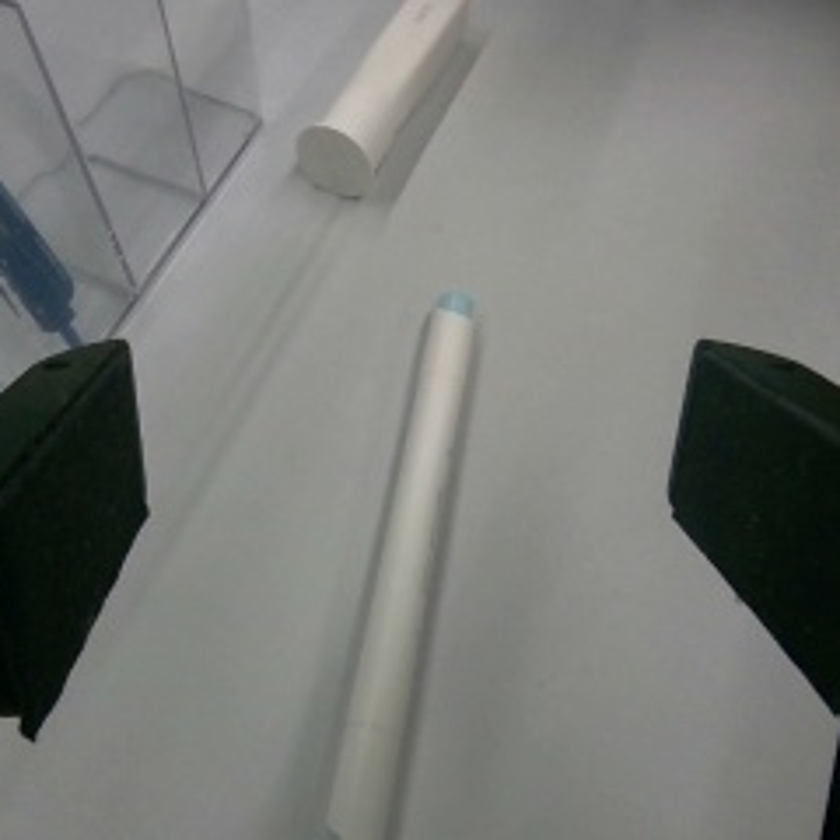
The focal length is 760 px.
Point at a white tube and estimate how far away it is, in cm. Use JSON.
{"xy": [344, 145], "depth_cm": 23.0}
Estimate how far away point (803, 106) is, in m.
0.267
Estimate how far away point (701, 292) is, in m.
0.232
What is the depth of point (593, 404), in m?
0.215
